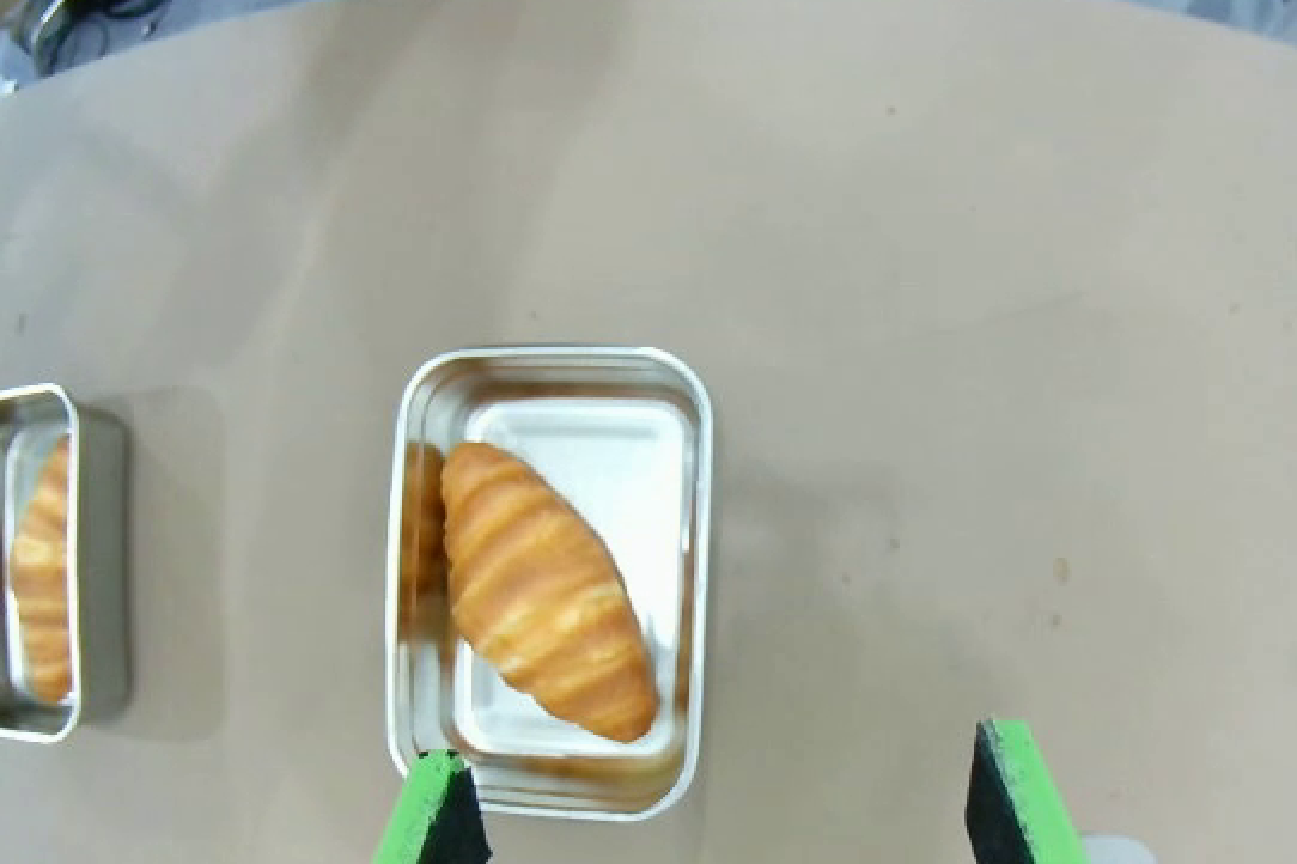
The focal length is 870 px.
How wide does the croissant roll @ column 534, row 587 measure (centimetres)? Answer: 6.8 centimetres
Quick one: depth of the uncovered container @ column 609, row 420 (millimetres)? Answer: 384 millimetres
